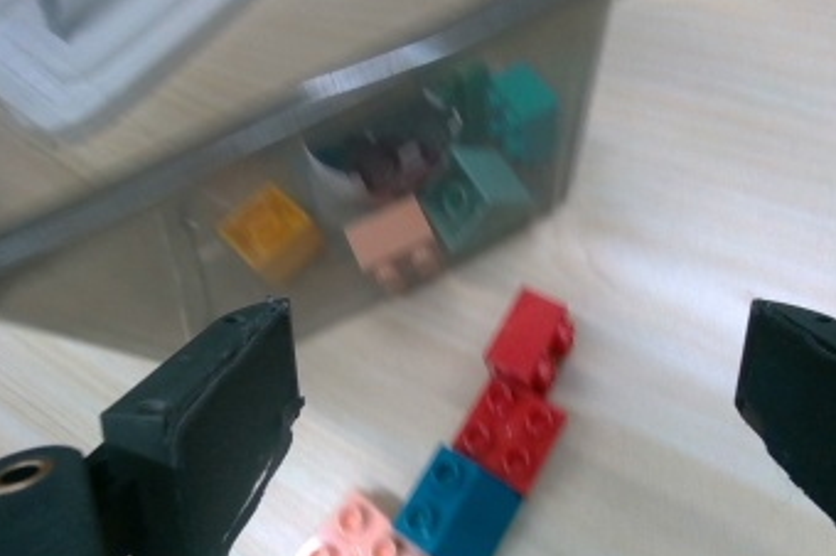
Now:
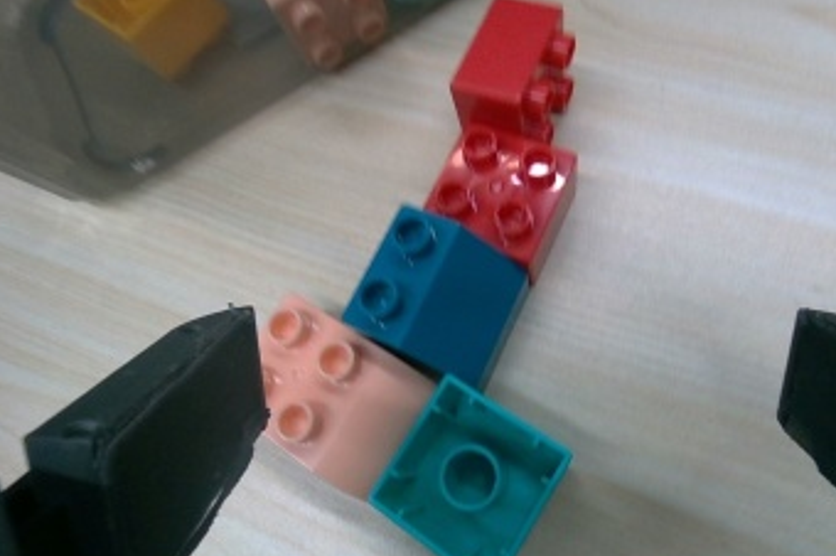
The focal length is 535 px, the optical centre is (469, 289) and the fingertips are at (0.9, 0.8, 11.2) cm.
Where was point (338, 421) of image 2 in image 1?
out of view
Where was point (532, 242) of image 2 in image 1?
[528, 473]
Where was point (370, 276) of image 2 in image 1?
[414, 502]
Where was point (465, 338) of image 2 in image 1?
[475, 545]
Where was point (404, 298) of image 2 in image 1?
[436, 520]
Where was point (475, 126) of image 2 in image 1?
[498, 381]
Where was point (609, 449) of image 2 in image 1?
out of view
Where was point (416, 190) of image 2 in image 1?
[450, 402]
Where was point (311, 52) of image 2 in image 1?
[385, 288]
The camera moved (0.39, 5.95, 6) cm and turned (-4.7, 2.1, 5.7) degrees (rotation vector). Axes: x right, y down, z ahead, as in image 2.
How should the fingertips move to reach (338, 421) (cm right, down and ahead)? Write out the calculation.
Match in image 1: out of view, so can't triangulate
Depth by eye ≈ 12.3 cm
Right of the camera = (x - centre x) × depth / focal length = (338 - 469) × 12.3 / 535 = -3.0 cm
Down from the camera = (y - centre y) × depth / focal length = (421 - 289) × 12.3 / 535 = 3.0 cm
Offset = (right, down, depth) - fingertips = (-3.0, 3.0, 12.3) - (0.9, 0.8, 11.2) = (-3.9, 2.2, 1.1) cm
Between the fingers? no
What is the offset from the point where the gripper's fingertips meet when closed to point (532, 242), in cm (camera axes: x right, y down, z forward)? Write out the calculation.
Match in image 1: (528, 473)
Lens distortion: small
Without the rotation = (528, 473) rotated by (4.7, -2.1, -5.7) degrees = (522, 419)
Disparity in y = 419 - 242 = 177 px
Pixels from centre = 419 - 289 = 130 px
Depth = (focal length × move down - pixels from centre × move ahead) / disparity = (535 × 5.95 - 130 × 6) / 177 = (3183.25 - 780) / 177 = 2403.25 / 177 = 13.6 cm
Right of the camera = (x - centre x) × depth / focal length = (532 - 469) × 13.6 / 535 = 1.6 cm
Down from the camera = (y - centre y) × depth / focal length = (242 - 289) × 13.6 / 535 = -1.2 cm
Offset = (right, down, depth) - fingertips = (1.6, -1.2, 13.6) - (0.9, 0.8, 11.2) = (0.7, -2.0, 2.4) cm
Between the fingers? no
